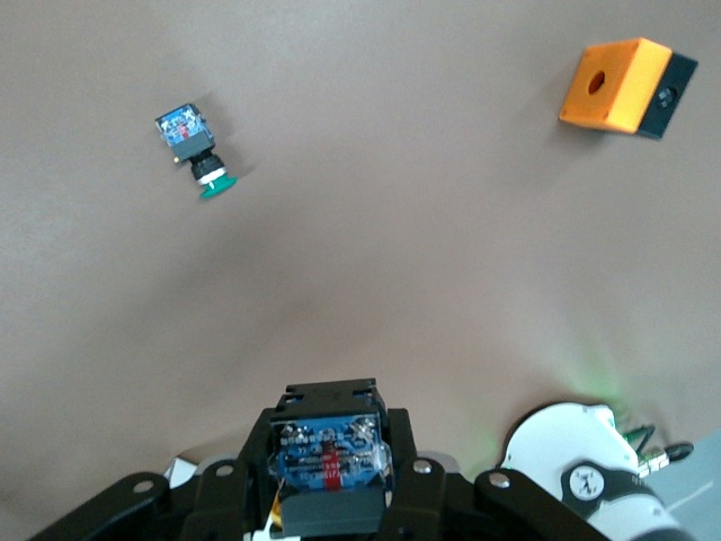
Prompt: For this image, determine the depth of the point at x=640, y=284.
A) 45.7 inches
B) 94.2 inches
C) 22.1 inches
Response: C

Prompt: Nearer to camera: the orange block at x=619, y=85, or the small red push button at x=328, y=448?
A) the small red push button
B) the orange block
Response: A

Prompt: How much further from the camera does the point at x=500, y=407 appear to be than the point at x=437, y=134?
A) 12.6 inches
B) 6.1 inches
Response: B

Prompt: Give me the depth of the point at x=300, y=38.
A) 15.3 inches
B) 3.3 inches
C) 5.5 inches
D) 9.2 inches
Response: A

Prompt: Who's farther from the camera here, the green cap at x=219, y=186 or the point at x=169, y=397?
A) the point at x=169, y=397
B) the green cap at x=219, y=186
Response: A

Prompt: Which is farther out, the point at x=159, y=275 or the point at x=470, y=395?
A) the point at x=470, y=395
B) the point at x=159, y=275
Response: A

